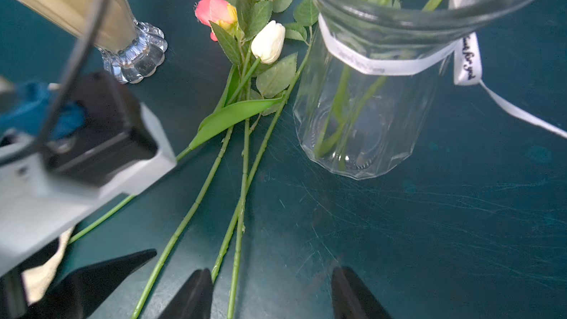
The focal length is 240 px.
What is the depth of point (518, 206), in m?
0.21
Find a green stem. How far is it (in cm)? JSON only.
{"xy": [277, 114], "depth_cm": 27.9}
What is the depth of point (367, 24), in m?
0.09
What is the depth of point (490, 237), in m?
0.21
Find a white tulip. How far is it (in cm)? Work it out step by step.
Position in the image: (267, 42)
Opposite edges: (260, 59), (278, 23)
Span in the image = √((278 - 260)² + (59 - 23)²) = 40 px
Real span ≈ 4.4 cm
Depth = focal length · real span / span in the image = 240 · 4.4 / 40 = 26.4 cm
